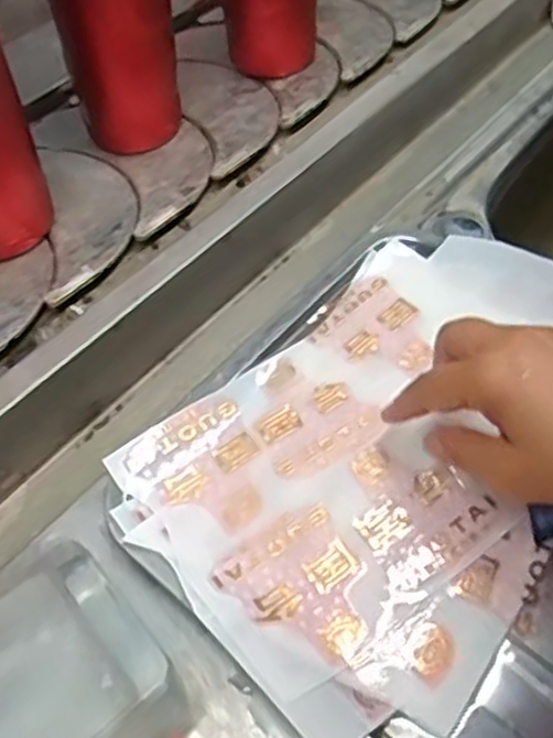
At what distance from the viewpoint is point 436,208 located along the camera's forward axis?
22.76 inches

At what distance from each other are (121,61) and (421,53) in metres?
0.262

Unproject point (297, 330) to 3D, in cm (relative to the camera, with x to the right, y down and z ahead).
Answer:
(1.3, -2.4, 50.6)

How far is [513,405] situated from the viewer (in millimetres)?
359

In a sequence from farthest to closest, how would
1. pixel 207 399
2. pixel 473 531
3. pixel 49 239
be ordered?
pixel 49 239
pixel 207 399
pixel 473 531

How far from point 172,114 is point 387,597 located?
15.31 inches

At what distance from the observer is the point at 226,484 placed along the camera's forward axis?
17.58 inches

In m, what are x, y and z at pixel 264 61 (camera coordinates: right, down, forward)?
(-0.010, -0.257, 0.647)

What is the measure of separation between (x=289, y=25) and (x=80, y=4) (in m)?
0.186

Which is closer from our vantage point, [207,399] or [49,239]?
[207,399]

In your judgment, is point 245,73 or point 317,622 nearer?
point 317,622

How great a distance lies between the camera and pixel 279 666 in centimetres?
37.7

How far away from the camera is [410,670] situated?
38.4 centimetres

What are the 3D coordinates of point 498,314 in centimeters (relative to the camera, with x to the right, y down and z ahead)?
(13.8, -3.5, 50.2)

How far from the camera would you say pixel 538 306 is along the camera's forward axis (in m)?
0.497

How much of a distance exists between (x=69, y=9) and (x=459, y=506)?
0.406 metres

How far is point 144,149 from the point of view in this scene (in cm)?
60.2

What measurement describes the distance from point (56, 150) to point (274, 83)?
0.189 metres

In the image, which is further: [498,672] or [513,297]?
[513,297]

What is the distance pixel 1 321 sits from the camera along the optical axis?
0.504 metres

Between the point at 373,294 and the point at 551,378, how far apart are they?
18.1 centimetres

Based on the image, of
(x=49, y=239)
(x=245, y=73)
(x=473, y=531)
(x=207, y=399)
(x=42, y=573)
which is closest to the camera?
(x=42, y=573)

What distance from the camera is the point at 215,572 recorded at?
411mm
